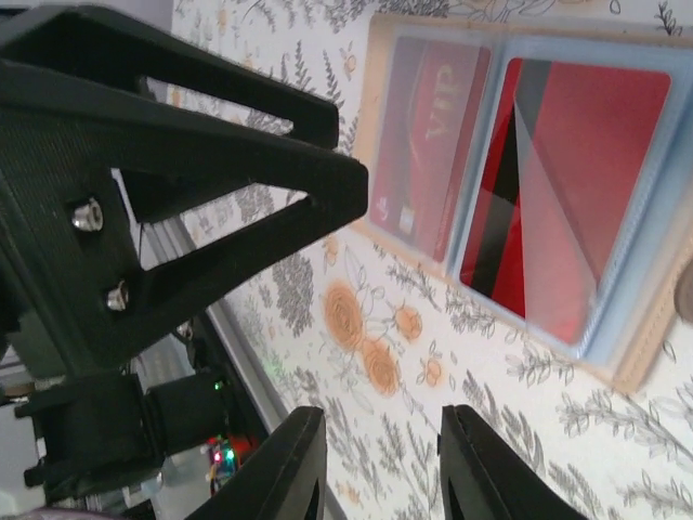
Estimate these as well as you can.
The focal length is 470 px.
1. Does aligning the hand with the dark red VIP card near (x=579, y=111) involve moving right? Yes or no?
yes
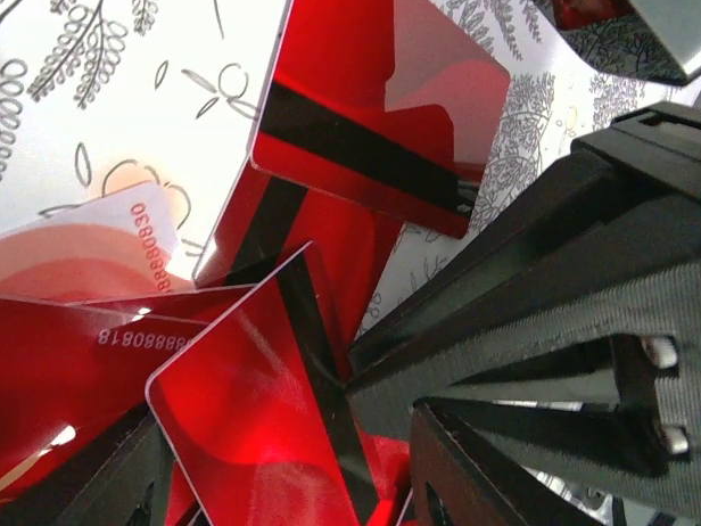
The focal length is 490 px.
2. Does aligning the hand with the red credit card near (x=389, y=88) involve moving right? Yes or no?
yes
